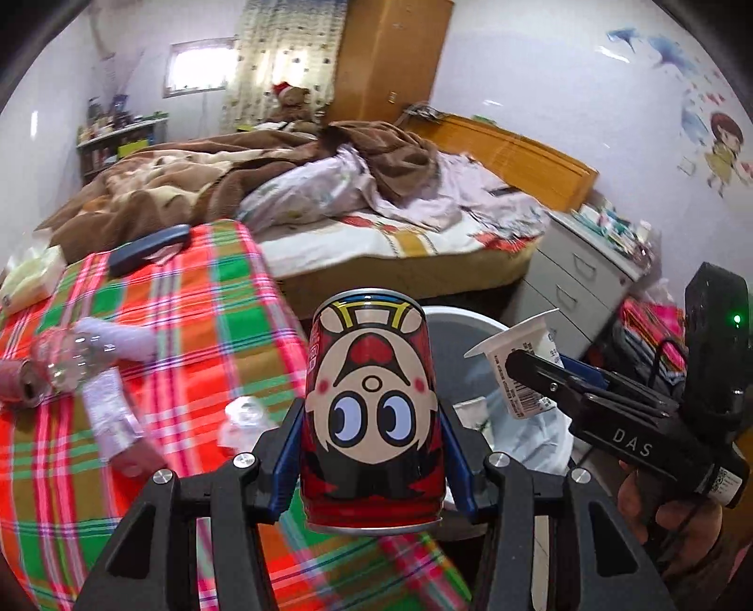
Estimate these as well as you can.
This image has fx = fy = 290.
<question>Does the red cartoon-face drink can measure less than 2.7 centimeters from side to side? Return a boolean.</question>
<answer>False</answer>
<question>Distance of the red cartoon-face drink can from the lens (cm)? No need to be exact.</question>
<answer>Approx. 9 centimeters</answer>
